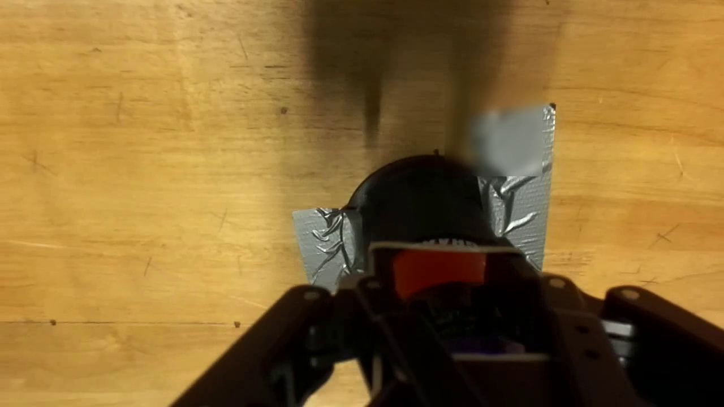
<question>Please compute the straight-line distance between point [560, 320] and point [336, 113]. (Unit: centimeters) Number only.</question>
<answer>17.4</answer>
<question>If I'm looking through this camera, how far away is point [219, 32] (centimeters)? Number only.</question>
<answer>21.7</answer>
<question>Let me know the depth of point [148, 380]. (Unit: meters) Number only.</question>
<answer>0.344</answer>
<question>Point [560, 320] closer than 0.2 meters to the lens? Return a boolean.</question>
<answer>True</answer>
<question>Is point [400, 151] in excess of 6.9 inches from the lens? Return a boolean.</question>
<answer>True</answer>
